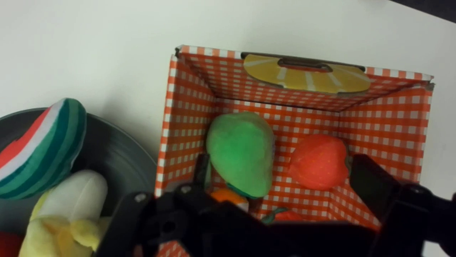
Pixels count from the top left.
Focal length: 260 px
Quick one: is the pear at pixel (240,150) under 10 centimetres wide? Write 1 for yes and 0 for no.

1

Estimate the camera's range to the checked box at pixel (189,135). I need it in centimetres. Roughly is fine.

22 centimetres

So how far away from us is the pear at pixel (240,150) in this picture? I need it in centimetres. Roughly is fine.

22 centimetres

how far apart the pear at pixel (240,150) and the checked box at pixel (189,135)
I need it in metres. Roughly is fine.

0.04 metres

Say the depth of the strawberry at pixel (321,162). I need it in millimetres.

221 millimetres

